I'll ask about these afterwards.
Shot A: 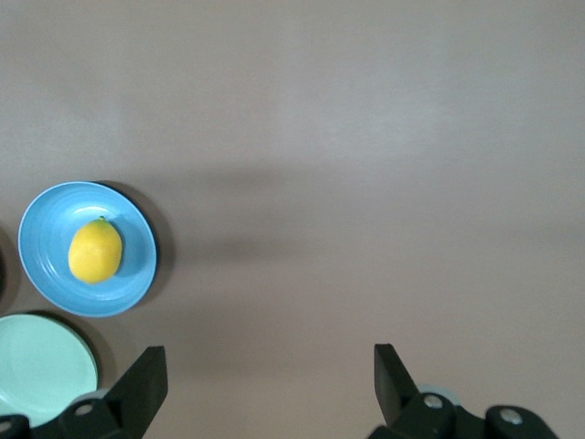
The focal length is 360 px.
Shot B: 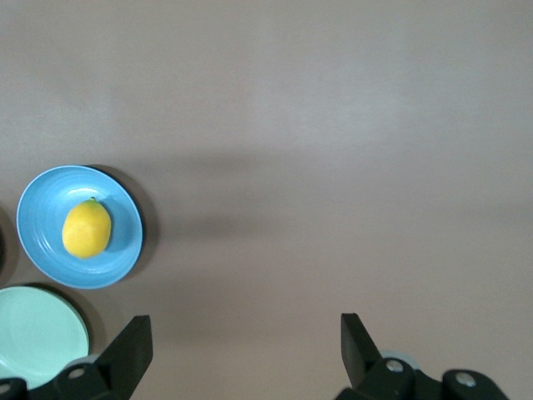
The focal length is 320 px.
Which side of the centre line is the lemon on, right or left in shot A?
Left
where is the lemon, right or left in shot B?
Left
